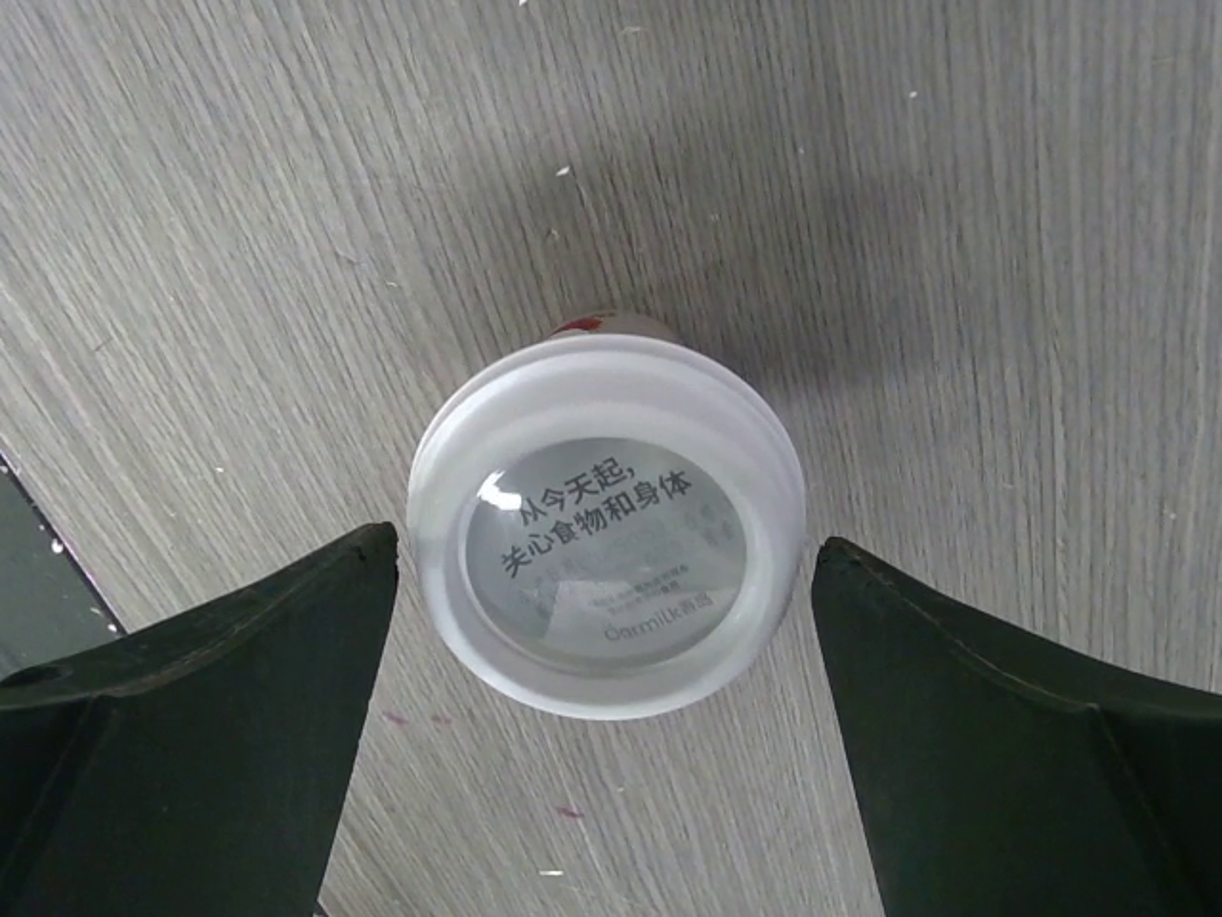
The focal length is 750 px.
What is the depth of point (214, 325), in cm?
18.8
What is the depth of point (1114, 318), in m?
0.183
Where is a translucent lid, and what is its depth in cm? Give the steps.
Location: (604, 545)
Endpoints: (466, 555), (745, 555)
Span in the image = 745 - 466 = 279 px
Physical span: about 5.0 cm
Distance from the camera = focal length * physical span / span in the image = 750 * 5.0 / 279 = 13.4 cm
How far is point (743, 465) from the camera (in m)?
0.124
